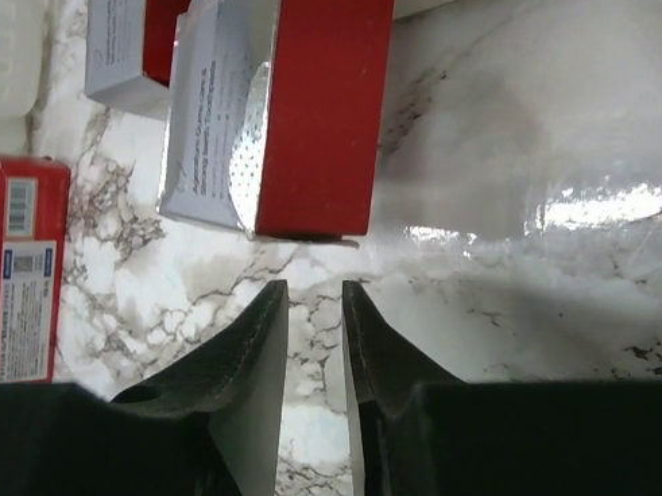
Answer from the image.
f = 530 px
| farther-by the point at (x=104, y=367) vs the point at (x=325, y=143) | 9.3 inches |
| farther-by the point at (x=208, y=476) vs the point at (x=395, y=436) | 0.8 inches |
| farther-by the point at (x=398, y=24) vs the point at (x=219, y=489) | 4.0 inches |
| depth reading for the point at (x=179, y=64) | 5.5 inches |
